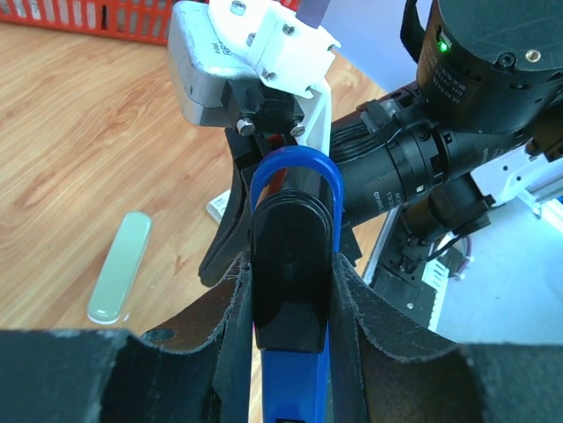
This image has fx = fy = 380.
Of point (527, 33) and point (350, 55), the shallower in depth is point (527, 33).
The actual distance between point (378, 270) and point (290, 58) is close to 46.1 cm.
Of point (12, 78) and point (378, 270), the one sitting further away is point (378, 270).
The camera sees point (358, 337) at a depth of 7.6 cm.
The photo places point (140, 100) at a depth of 49.0 cm.
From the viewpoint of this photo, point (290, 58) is 10.3 cm away.
